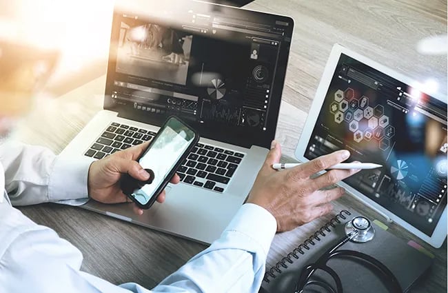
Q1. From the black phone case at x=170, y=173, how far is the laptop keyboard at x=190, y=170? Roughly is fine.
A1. 0.1 metres.

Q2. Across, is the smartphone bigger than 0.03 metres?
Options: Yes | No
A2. Yes

